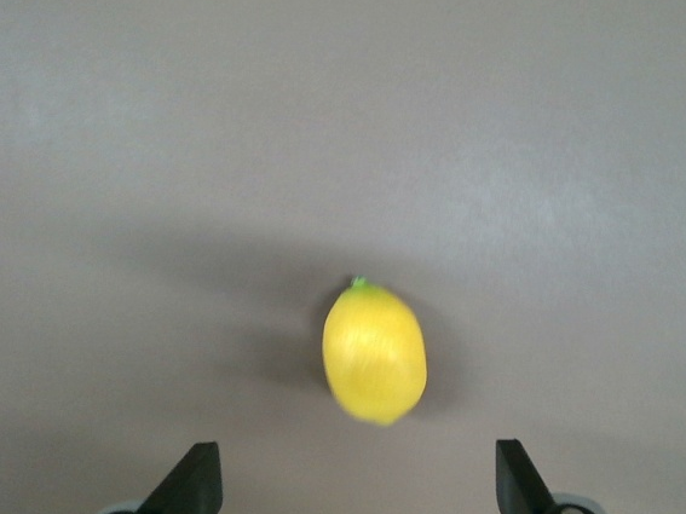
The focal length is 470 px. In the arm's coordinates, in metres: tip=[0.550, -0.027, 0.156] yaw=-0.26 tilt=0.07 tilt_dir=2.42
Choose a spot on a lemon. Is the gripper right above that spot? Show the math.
Lemon: pixel (375, 362)
Where the gripper would land: (380, 366)
Offset right in the image ≈ -0.003 m
Offset up in the image ≈ 0.002 m
Image right, in the arm's axes = (cos(yaw), sin(yaw)) = (cos(-0.26), sin(-0.26)) = (0.966, -0.257)
Image up, in the arm's axes = (-sin(yaw), cos(yaw)) = (0.257, 0.966)
Move = offset right * image right + offset up * image up = -0.003 * (0.966, -0.257) + 0.002 * (0.257, 0.966) = (-0.002, 0.003) m
New position = tip + move = (0.550, -0.027) + (-0.002, 0.003) = (0.548, -0.024) m
Distance to move = sqrt((-0.002)^2 + 0.003^2) = 0.004 m
Lined up (within 0.02 m)? 0.004 < 0.02, so yes
